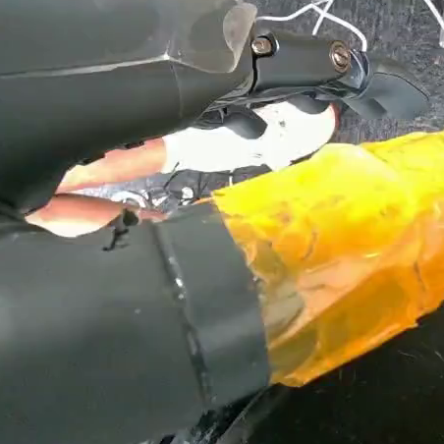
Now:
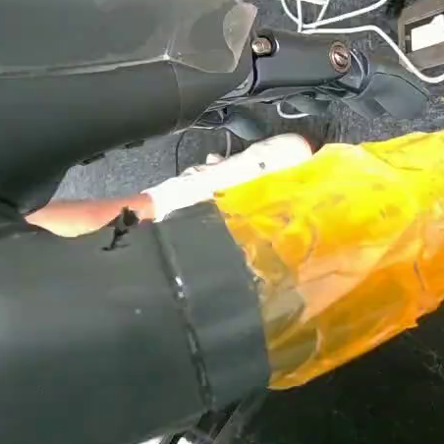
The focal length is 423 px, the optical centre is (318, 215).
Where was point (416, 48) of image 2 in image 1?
out of view
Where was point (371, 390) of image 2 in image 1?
[395, 419]
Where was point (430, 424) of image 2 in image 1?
out of view
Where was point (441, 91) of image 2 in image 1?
out of view
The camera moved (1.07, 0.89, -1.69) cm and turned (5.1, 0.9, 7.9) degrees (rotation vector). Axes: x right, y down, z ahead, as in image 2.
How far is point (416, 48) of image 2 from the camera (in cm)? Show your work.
Match in image 1: out of view, so can't triangulate
Depth ≈ 74.7 cm
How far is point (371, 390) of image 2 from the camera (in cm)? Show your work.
Match in image 1: (395, 419)
Lens distortion: small
With the camera's turn undone = (395, 419) rotated by (-5.1, -0.9, -7.9) degrees = (423, 454)
Shift in y = 454 − 390 = 64 px
Pixels from centre = 454 − 215 = 239 px
Depth = (focal length × move down − pixels from centre × move ahead) ÷ shift = (423 × 0.89 − 239 × (-1.69)) ÷ 64 = (376.47 − (-403.91)) ÷ 64 = 780.38 ÷ 64 = 12.2 cm
